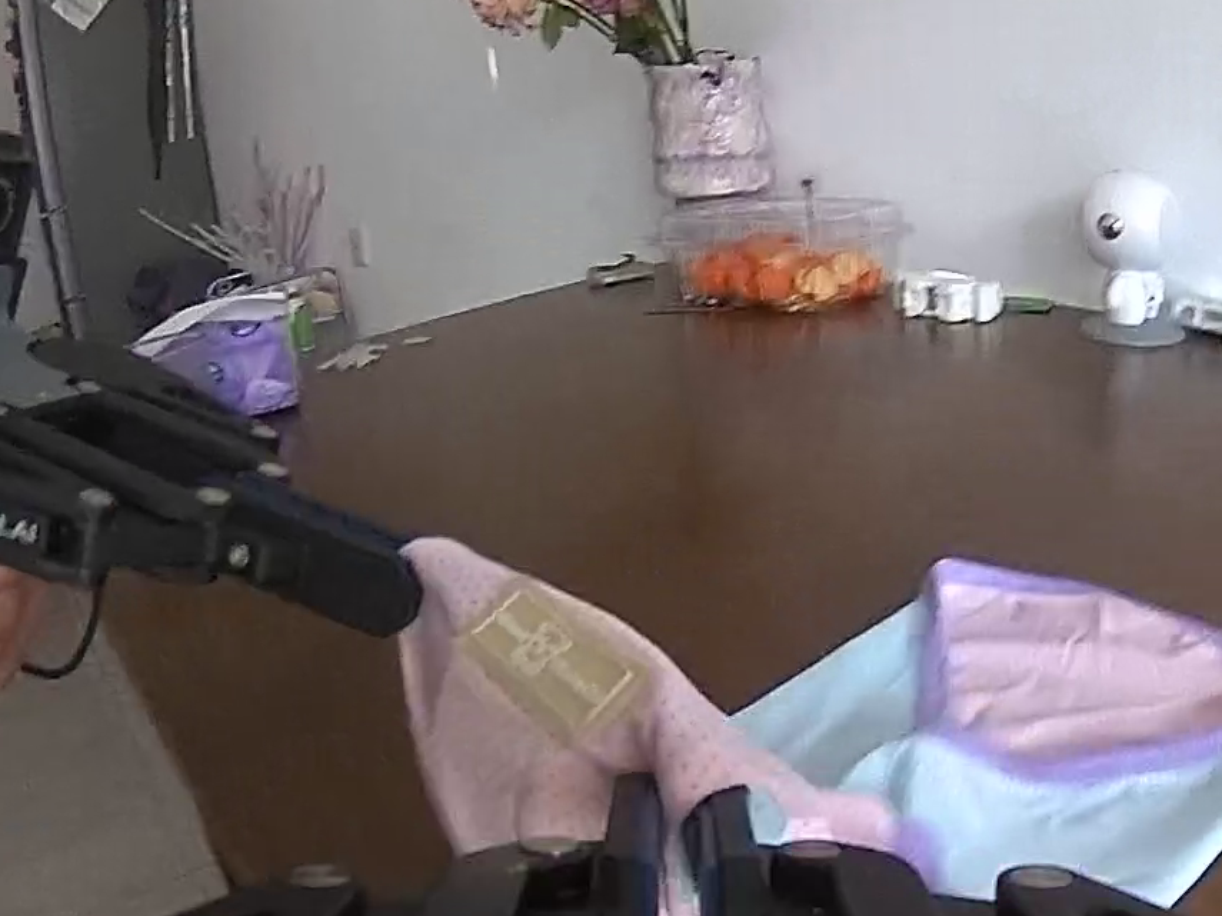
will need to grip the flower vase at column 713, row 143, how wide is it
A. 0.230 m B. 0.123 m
B.

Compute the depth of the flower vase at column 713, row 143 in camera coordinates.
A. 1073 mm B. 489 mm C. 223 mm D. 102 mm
A.

